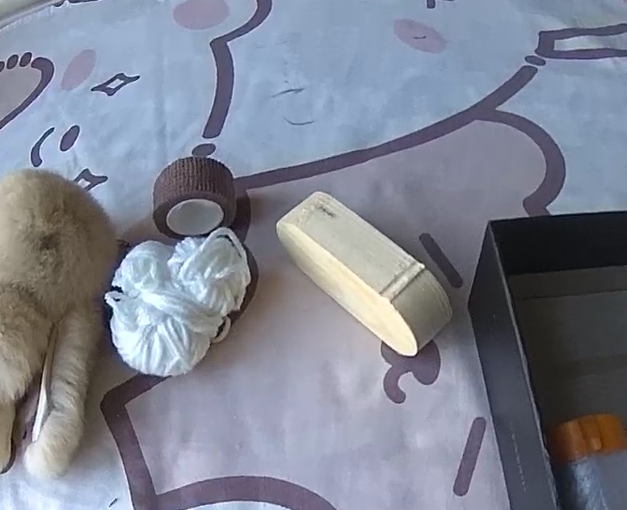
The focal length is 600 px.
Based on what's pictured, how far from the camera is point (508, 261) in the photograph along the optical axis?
25.6 cm

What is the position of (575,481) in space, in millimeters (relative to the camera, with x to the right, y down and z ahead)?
(98, 84, 200)

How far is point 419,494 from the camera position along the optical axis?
243 mm

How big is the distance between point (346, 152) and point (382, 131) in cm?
2.8

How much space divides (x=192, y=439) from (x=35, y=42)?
404 mm

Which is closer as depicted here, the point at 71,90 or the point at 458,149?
the point at 458,149

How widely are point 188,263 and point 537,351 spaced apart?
0.550ft

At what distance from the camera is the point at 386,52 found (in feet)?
1.343

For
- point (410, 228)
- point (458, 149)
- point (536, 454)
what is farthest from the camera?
point (458, 149)

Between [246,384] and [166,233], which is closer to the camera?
[246,384]

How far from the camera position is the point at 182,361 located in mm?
268

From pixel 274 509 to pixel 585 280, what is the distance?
183 mm

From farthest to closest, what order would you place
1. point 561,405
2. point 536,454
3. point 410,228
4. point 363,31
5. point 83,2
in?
point 83,2
point 363,31
point 410,228
point 561,405
point 536,454

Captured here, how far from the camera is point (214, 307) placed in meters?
0.275

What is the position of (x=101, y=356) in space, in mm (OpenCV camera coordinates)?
(-112, 48, 299)

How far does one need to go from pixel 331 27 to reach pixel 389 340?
0.266 m

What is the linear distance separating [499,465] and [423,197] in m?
0.153

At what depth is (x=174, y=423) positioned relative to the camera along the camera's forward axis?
0.898 ft

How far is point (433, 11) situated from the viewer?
1.435ft

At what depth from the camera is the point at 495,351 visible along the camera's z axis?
0.239 meters

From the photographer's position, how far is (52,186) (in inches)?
10.71

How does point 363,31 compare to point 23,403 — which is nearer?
point 23,403

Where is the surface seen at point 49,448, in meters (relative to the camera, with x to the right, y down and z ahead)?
(-0.123, 0.080, 0.245)
